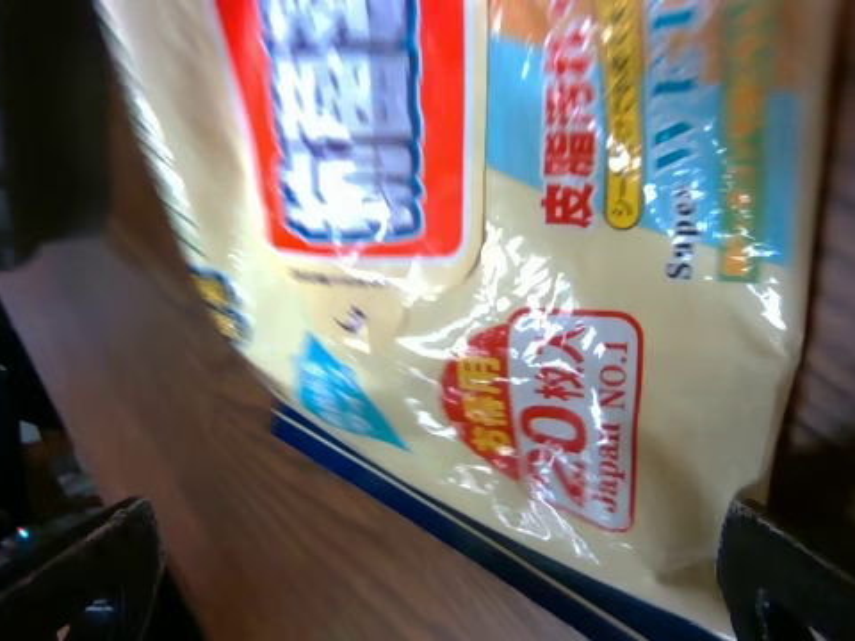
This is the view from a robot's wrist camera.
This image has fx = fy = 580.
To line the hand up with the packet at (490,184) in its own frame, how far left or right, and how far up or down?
right by 0.3 in and up by 2.0 in

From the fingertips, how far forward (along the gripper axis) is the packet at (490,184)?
about 0.9 in

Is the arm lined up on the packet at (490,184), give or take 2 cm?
nope

